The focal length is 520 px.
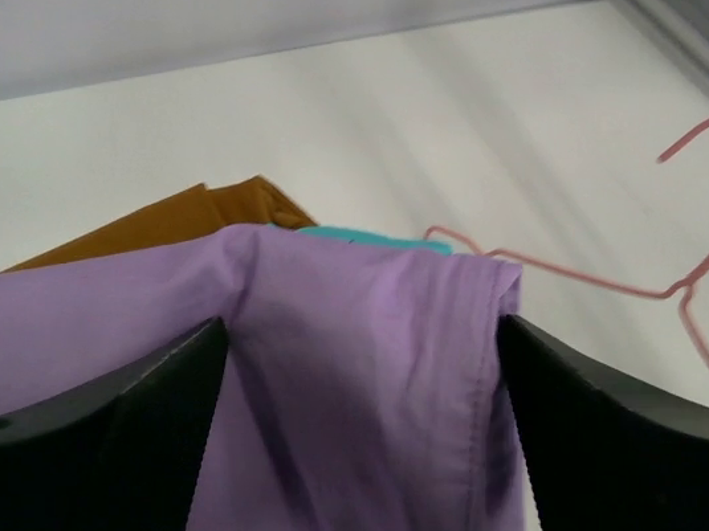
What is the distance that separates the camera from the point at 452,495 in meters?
0.121

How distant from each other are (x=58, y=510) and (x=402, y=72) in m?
0.595

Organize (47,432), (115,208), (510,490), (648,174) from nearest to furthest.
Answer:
1. (47,432)
2. (510,490)
3. (115,208)
4. (648,174)

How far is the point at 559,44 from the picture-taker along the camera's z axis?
0.649 m

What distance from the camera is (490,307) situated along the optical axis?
0.132 m

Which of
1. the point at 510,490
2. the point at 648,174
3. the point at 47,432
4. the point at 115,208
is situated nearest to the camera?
the point at 47,432

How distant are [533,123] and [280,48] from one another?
305mm

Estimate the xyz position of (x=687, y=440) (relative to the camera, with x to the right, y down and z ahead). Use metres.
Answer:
(0.040, 0.021, 0.060)

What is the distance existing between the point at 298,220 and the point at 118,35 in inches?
16.61

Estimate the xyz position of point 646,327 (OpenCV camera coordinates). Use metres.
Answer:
(0.259, 0.055, 0.450)

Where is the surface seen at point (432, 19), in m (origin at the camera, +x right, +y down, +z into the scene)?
(0.101, -0.317, 0.662)

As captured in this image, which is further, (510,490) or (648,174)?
(648,174)

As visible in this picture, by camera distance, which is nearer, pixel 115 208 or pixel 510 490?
pixel 510 490

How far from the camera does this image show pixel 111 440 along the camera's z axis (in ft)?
0.263

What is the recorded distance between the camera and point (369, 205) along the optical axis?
0.494 metres

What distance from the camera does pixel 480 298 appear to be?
133 mm

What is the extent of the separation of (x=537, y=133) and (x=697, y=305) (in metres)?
0.238

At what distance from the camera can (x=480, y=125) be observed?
0.563 meters

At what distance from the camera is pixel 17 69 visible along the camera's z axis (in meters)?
0.516

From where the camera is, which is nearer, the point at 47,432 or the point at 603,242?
the point at 47,432

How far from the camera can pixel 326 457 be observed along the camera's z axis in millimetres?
135

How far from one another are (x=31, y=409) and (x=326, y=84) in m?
0.538

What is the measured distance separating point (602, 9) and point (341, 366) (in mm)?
763
